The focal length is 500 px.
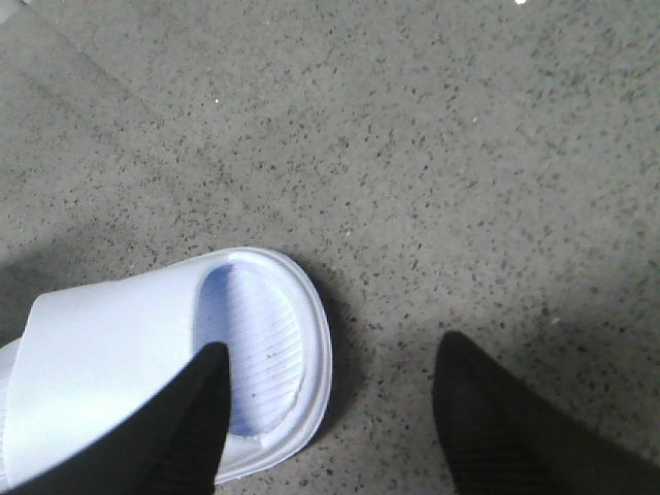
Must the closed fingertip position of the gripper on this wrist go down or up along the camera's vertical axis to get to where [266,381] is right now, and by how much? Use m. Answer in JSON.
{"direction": "down", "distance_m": 0.026}

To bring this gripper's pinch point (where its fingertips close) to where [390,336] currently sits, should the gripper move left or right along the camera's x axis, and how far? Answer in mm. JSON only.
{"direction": "right", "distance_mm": 22}

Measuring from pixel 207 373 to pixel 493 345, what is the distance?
0.407 feet

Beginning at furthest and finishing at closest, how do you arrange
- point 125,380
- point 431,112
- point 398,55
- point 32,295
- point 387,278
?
point 32,295 → point 398,55 → point 431,112 → point 387,278 → point 125,380

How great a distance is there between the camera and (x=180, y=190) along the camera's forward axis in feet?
0.99

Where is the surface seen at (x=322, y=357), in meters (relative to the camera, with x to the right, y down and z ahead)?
(-0.004, 0.045, 0.187)

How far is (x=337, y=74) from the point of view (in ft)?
0.93

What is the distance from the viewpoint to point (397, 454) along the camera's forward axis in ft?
0.61

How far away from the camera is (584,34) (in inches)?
8.81

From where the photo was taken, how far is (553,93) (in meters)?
0.22

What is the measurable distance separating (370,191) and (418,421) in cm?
10.5

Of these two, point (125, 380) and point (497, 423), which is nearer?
point (497, 423)

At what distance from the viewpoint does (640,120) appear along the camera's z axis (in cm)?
19.7

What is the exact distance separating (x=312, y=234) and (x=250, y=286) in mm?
41

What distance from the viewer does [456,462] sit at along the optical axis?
103 mm

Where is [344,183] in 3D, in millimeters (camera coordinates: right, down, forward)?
(6, -27, 249)

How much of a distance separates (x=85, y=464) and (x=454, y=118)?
208 millimetres

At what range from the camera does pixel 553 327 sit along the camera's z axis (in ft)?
0.59

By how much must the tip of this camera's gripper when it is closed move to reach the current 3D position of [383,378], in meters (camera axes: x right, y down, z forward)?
(0.019, 0.025, 0.083)

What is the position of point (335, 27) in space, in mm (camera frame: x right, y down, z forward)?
(1, -124, 300)

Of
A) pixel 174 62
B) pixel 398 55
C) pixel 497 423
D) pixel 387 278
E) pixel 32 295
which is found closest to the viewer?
pixel 497 423

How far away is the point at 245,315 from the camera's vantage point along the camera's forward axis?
0.22m

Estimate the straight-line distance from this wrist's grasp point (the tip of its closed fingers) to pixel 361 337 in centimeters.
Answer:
9.6

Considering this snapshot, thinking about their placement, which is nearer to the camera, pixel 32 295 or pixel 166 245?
pixel 166 245

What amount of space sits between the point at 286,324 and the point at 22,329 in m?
0.20

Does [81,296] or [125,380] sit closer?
[125,380]

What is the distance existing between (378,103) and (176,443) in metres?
0.21
